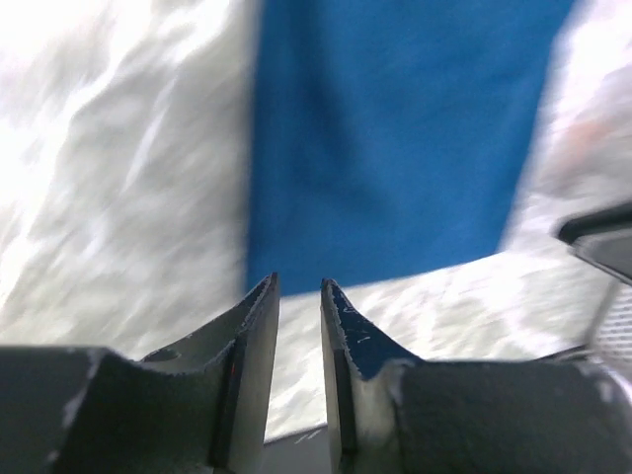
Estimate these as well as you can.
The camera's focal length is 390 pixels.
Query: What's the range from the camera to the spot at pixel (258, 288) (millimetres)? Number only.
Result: 130
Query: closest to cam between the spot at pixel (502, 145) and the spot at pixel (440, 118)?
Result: spot at pixel (440, 118)
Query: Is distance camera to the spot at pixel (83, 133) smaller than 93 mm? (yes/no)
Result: No
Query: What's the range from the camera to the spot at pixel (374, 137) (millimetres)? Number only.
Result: 207
